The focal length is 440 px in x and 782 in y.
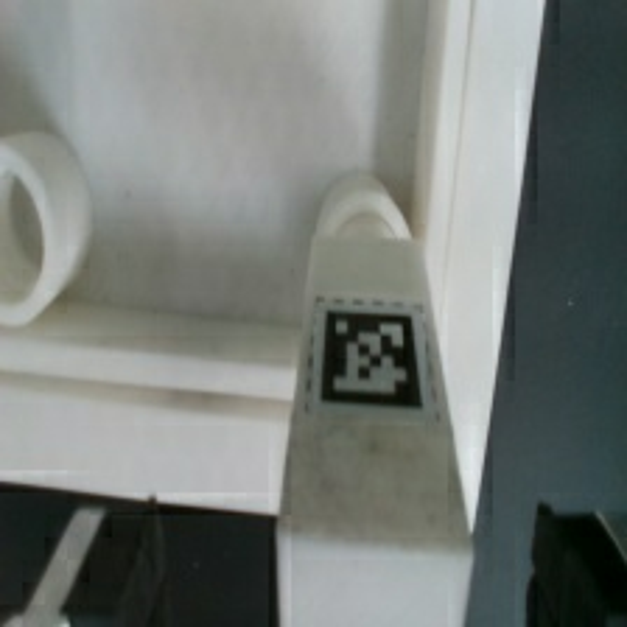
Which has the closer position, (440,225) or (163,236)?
(440,225)

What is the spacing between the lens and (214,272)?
0.167 m

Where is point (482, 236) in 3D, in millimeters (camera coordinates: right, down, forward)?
(53, -13, 142)

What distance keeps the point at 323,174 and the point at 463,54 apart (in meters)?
0.054

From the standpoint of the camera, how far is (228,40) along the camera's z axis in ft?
0.508

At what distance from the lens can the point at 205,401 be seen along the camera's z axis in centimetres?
15.0

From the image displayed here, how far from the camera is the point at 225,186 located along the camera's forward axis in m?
0.163

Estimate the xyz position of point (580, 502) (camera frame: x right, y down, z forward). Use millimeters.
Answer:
(114, 48, 193)

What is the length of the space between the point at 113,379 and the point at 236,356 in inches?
1.59

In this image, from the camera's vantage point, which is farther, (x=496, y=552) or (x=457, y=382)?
(x=496, y=552)

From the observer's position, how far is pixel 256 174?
0.163 metres

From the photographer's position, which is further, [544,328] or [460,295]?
[544,328]

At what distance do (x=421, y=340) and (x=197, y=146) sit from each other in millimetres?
98

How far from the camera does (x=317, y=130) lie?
161mm

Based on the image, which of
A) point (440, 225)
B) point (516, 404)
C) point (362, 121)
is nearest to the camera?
point (440, 225)

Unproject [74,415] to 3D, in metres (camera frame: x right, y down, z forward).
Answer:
(-0.082, 0.020, 0.149)

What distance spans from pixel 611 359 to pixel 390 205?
11.1 centimetres

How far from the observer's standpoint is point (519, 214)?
17.1 centimetres

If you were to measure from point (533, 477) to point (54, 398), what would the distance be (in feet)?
0.613

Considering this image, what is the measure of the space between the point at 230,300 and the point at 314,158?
0.145 feet

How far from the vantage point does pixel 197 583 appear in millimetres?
195

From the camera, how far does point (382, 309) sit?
104mm

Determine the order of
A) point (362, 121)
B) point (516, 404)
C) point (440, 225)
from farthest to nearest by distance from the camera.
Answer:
point (516, 404) → point (362, 121) → point (440, 225)
